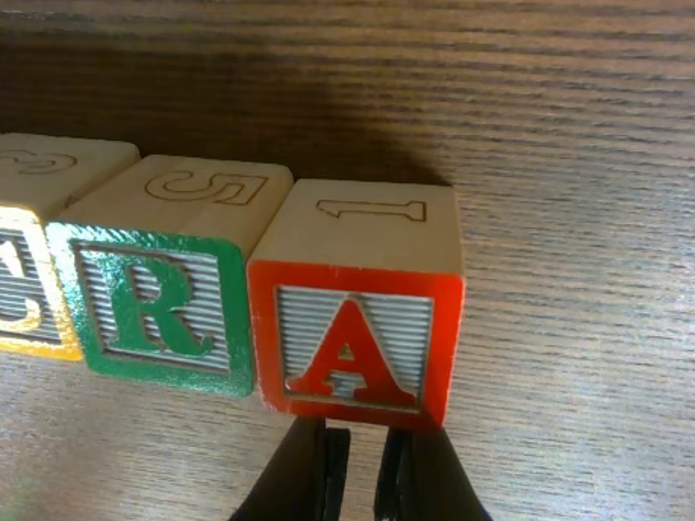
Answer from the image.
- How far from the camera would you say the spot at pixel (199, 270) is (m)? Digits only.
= 0.070
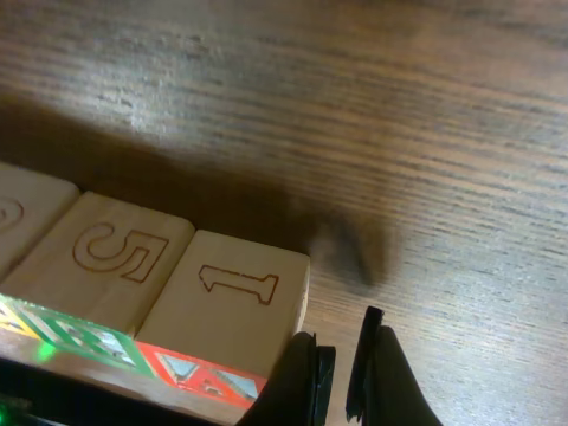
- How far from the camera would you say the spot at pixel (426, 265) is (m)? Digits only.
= 0.083
